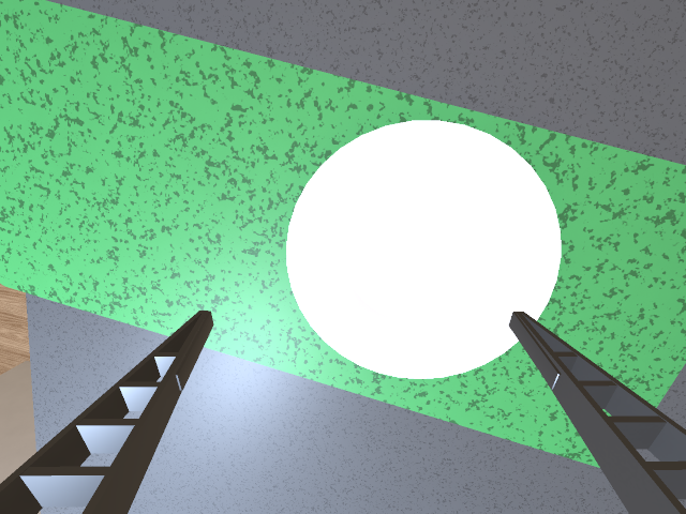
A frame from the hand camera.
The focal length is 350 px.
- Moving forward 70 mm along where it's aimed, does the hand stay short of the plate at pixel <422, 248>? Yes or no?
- Yes
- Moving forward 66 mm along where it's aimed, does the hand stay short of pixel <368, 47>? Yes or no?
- Yes
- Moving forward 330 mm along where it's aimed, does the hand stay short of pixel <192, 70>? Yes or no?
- No
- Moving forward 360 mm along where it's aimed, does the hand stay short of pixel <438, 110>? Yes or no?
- No
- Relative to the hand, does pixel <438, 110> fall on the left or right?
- The answer is right.
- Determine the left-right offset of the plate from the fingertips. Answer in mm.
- Estimate: 52 mm to the right.
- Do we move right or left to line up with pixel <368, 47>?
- I'd say right.
